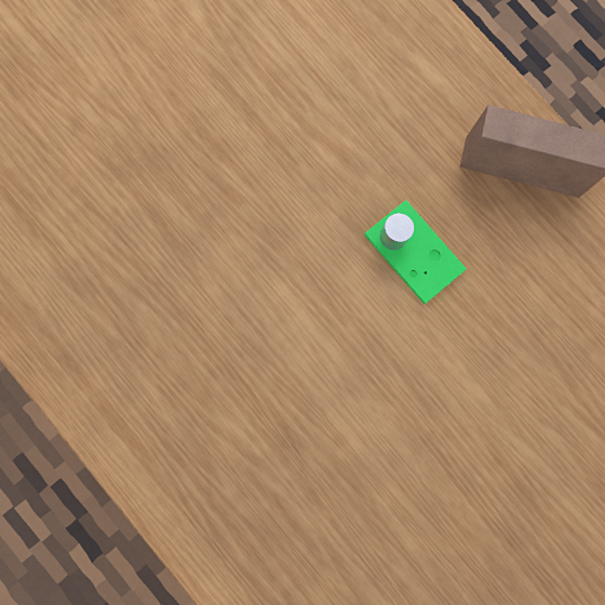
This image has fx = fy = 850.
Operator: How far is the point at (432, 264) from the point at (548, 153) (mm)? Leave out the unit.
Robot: 196
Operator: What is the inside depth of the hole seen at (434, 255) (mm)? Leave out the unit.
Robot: 4
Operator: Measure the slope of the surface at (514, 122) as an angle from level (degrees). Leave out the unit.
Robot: 0
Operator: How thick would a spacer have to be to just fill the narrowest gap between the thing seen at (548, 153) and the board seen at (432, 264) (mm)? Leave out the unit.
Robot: 90
